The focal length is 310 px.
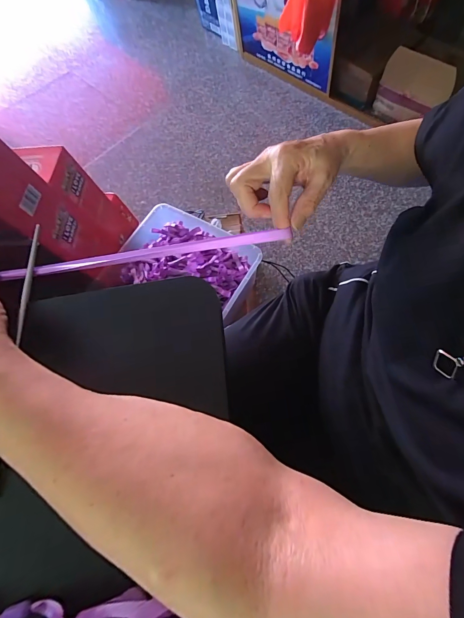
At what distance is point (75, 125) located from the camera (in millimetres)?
1499

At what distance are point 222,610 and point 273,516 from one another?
41 mm

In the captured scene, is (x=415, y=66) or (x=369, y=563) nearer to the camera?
(x=369, y=563)

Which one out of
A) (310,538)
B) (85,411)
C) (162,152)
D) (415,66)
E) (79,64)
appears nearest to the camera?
(310,538)

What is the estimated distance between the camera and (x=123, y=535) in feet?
0.614

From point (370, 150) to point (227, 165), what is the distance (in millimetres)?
1076

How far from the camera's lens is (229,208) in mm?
1188

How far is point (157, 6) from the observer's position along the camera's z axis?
178.6 centimetres

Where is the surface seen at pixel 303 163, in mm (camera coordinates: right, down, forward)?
(67, -136, 252)

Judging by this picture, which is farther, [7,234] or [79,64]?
[79,64]

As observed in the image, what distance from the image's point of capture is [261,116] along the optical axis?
131.6cm

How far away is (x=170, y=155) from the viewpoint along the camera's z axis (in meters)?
1.312

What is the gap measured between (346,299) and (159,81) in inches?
67.13

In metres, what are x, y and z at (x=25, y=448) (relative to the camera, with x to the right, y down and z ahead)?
(-0.110, 0.070, 0.209)

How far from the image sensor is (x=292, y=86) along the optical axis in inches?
52.89

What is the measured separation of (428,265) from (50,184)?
629 mm

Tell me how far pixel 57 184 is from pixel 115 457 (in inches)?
22.49

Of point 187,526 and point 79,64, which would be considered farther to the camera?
point 79,64

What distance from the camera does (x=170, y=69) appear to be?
1.501m

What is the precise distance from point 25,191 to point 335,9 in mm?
1255

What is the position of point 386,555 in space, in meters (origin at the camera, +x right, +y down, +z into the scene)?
(0.074, 0.110, 0.158)

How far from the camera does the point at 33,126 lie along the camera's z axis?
153.6 centimetres

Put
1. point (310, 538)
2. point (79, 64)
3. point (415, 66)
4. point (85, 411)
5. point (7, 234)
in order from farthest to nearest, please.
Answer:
point (79, 64) > point (415, 66) > point (7, 234) > point (85, 411) > point (310, 538)
